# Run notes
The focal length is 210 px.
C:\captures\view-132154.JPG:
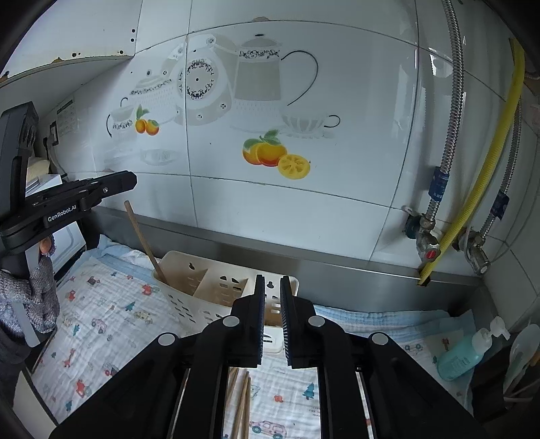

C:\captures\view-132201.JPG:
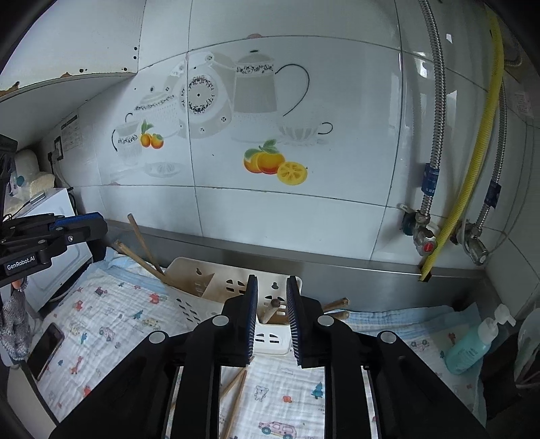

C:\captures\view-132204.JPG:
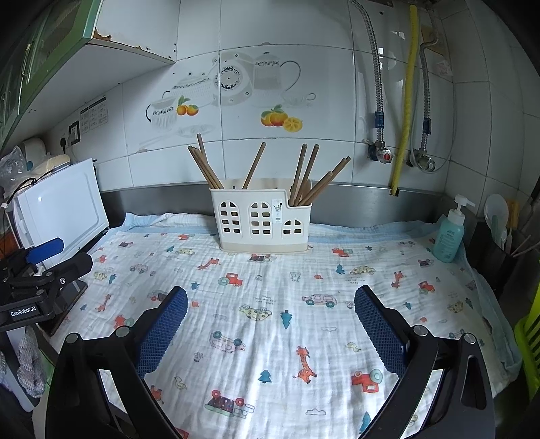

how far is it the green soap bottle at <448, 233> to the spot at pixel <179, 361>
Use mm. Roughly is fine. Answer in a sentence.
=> I'd say 570 millimeters.
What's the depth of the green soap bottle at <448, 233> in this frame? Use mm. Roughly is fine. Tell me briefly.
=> 344 millimeters from the camera.
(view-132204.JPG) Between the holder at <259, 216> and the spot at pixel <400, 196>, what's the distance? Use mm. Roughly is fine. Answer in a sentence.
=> I'd say 382 millimeters.
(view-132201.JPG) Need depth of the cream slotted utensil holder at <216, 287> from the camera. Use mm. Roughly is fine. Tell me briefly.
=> 298 millimeters, roughly.
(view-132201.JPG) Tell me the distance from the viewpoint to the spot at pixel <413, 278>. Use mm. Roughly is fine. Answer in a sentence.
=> It's 311 millimeters away.
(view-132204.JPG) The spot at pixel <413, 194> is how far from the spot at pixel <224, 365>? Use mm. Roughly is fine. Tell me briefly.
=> 577 millimeters
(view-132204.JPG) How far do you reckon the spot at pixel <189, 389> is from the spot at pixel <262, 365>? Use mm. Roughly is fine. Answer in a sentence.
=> I'd say 99 millimeters.
